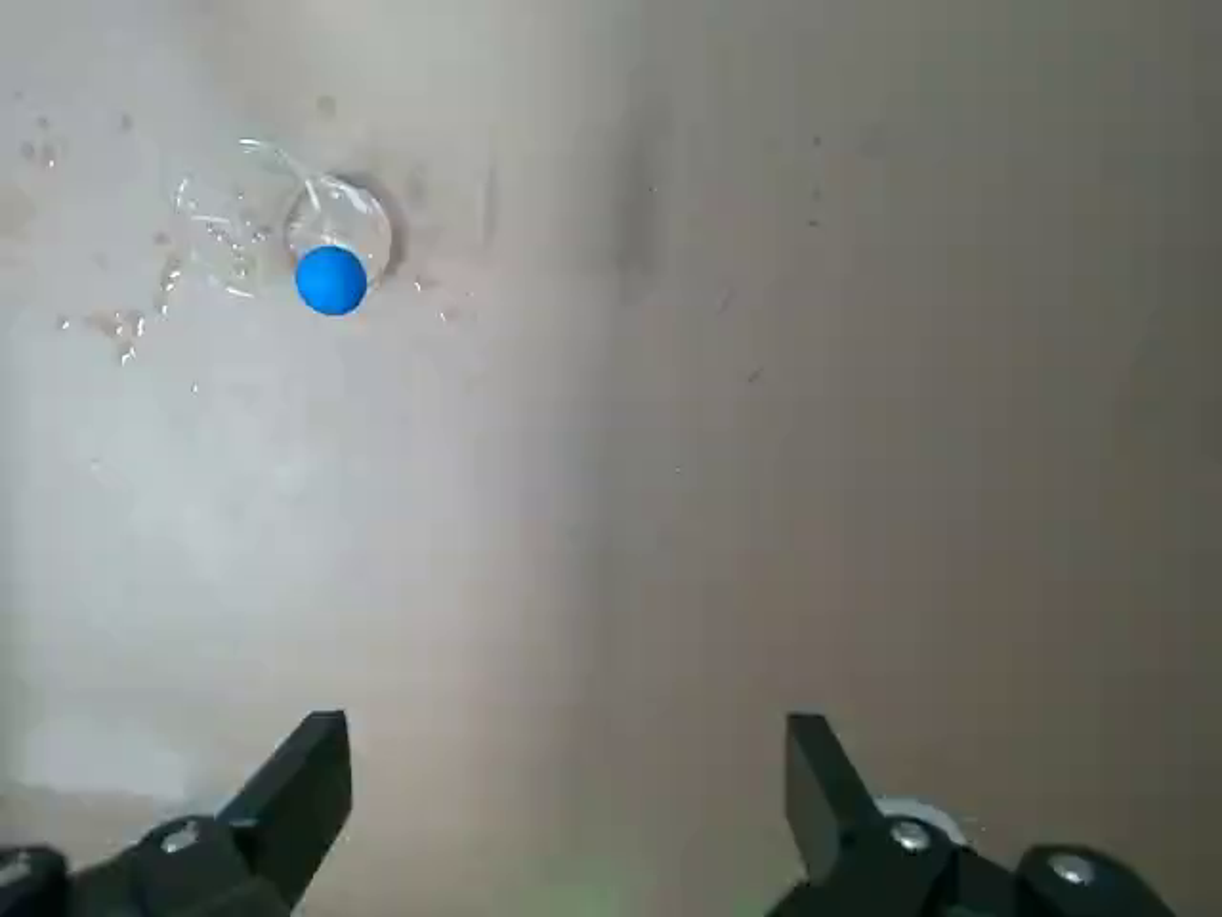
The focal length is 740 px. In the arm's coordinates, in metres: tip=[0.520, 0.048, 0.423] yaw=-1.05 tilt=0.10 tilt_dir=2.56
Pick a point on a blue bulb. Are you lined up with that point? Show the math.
Blue bulb: pixel (333, 281)
Spot straight below the gripper: (653, 444)
Error right in the image ≈ -0.148 m
Error up in the image ≈ 0.110 m
Image right, in the arm's axes = (cos(yaw), sin(yaw)) = (cos(-1.05), sin(-1.05)) = (0.498, -0.867)
Image up, in the arm's axes = (-sin(yaw), cos(yaw)) = (0.867, 0.498)
Move = error right × image right + error up × image up = -0.148 × (0.498, -0.867) + 0.110 × (0.867, 0.498) = (0.022, 0.183) m
New position = tip + move = (0.520, 0.048) + (0.022, 0.183) = (0.542, 0.231) m
Length of the move = √(0.022² + 0.183²) = 0.184 m
Lined up (within 0.02 m)? 0.184 ≥ 0.02, so no
